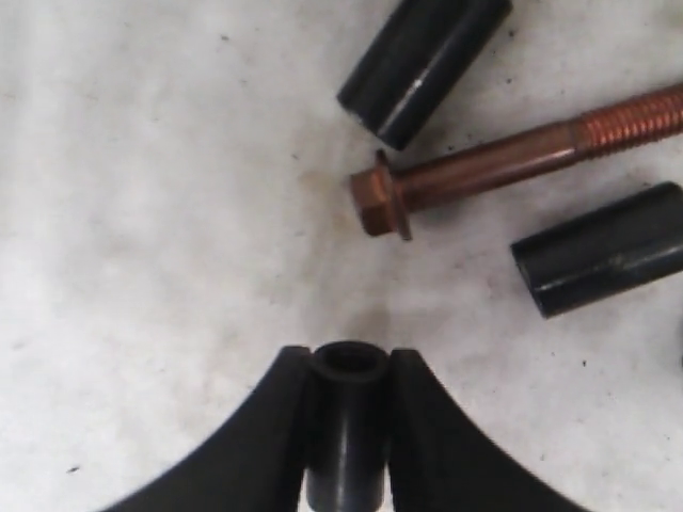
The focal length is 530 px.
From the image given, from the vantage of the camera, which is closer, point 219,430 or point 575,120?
point 219,430

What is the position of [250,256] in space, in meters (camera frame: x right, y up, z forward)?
(-0.023, -0.006, 0.131)

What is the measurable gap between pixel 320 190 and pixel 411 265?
0.028m

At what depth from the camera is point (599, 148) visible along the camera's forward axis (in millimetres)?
104

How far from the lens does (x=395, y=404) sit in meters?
0.101

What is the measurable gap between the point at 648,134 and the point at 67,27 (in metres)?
0.123

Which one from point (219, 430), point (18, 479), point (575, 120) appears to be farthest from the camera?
point (18, 479)

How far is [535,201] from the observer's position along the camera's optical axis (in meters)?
0.117

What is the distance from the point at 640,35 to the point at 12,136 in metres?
0.140

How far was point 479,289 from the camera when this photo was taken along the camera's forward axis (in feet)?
0.413

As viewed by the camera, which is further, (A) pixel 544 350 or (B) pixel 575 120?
(A) pixel 544 350

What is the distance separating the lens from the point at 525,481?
0.067 metres

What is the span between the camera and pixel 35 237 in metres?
0.138

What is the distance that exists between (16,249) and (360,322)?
0.302ft

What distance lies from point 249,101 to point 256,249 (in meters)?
0.036

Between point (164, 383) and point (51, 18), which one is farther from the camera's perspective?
point (164, 383)

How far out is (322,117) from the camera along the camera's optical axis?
117 mm

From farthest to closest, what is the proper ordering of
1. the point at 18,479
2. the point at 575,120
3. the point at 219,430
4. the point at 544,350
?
the point at 18,479, the point at 544,350, the point at 575,120, the point at 219,430

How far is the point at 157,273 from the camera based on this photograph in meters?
0.137

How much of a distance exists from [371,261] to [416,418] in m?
0.048

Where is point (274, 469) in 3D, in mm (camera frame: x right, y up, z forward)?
(-9, -31, 70)

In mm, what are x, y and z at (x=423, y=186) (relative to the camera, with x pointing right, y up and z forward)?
(17, 10, 108)

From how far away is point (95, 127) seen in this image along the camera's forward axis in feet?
0.409
